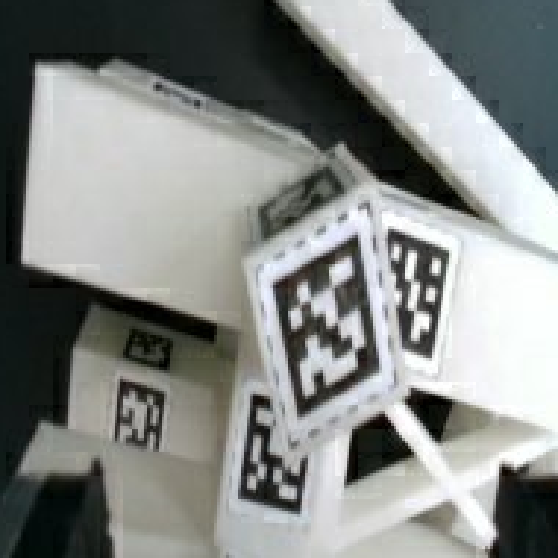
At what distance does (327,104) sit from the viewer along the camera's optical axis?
228mm

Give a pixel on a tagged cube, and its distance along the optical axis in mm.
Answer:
(333,312), 100 mm

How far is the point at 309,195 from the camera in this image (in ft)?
0.36

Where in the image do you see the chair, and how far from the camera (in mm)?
[201, 259], 124 mm

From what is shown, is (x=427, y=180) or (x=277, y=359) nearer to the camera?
(x=277, y=359)

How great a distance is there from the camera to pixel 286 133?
20.3 centimetres

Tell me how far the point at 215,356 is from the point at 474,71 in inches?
6.00

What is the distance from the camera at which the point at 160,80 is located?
0.20 m

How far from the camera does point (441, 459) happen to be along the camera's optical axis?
0.16 m

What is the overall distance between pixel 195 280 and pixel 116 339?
0.310ft

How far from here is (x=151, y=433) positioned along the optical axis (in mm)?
199

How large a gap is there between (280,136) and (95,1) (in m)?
0.09

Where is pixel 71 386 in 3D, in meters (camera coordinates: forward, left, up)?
(0.191, 0.085, -0.025)

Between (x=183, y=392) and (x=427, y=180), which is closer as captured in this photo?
(x=183, y=392)

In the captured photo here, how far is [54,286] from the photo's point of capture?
0.722 ft

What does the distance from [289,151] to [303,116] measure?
10.3 centimetres

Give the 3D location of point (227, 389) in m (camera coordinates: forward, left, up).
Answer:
(0.206, 0.023, -0.028)

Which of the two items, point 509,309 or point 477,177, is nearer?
point 509,309

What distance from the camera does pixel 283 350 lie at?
0.327ft
